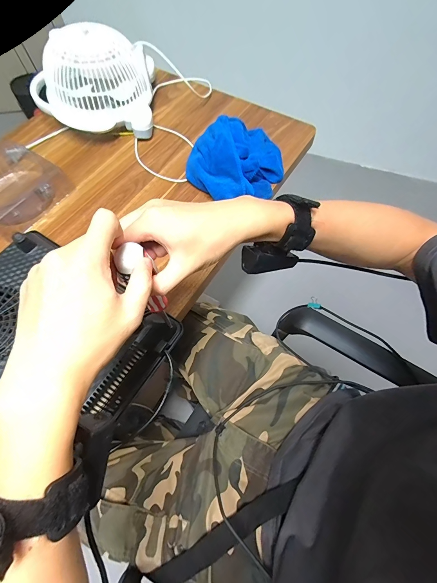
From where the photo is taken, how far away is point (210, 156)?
0.529 m

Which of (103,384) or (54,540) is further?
(103,384)

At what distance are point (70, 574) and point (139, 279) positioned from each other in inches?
8.07

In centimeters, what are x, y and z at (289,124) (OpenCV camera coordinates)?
(17.0, -39.8, 67.1)

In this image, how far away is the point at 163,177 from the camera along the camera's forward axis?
0.585 m

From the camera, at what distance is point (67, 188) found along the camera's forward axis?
1.879 feet

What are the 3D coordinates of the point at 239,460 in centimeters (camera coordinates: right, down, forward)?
(3.7, 29.1, 48.3)

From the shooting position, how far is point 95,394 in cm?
35.3

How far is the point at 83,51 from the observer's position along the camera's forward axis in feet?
1.787

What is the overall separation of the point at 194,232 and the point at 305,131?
1.823 ft

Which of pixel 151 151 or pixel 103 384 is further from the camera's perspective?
pixel 151 151

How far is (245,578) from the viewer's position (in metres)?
0.397

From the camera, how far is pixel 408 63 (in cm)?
36.0

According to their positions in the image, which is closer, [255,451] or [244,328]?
[255,451]

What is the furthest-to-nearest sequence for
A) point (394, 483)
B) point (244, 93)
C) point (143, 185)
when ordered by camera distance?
point (244, 93)
point (143, 185)
point (394, 483)

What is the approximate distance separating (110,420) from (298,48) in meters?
0.697

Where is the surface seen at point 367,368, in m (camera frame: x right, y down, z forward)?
(0.265, 0.137, 0.499)

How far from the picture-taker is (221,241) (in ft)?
0.899

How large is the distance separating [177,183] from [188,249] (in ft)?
1.216

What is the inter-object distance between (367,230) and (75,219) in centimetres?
50.4

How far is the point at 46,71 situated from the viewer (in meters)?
0.588

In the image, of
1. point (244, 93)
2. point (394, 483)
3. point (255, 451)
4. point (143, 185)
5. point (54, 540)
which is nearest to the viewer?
point (54, 540)

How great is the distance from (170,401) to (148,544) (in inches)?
26.07
